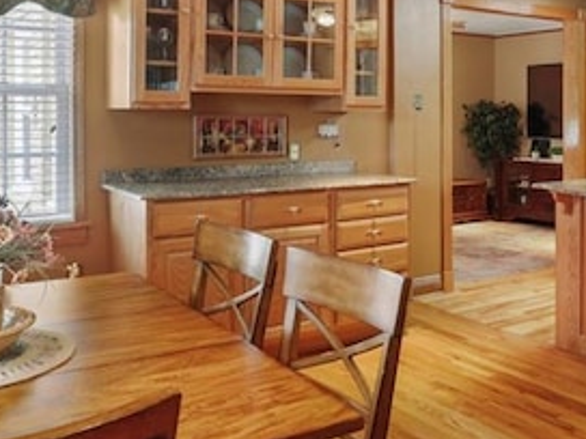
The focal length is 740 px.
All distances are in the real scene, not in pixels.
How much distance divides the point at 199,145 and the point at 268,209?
72cm

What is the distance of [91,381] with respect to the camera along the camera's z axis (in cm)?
152

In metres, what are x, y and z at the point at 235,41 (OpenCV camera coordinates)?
(-0.31, -0.99, 4.04)

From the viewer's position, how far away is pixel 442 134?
5.25m

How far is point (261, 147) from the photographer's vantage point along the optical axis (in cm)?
457

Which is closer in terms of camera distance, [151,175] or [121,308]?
[121,308]

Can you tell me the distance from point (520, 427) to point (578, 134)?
378 cm

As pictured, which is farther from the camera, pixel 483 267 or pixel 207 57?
pixel 483 267

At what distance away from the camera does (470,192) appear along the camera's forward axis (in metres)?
8.84

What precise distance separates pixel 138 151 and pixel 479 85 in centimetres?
624

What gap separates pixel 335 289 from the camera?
1709mm

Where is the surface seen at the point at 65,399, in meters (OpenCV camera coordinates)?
(-0.40, 0.32, 1.43)

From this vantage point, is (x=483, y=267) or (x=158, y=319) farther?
(x=483, y=267)

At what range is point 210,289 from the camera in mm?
3753

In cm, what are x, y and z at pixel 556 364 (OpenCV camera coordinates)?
(134, 73, 375)

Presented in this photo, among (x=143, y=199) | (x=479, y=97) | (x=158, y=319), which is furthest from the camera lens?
(x=479, y=97)

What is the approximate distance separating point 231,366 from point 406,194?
3001mm

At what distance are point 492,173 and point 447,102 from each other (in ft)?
13.2

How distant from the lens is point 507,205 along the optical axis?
8836 mm

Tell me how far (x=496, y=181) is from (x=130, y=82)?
6153 mm

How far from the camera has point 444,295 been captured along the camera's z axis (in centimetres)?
520

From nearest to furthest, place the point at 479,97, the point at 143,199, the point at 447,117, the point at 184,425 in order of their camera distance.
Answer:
the point at 184,425, the point at 143,199, the point at 447,117, the point at 479,97

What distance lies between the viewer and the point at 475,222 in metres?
8.78
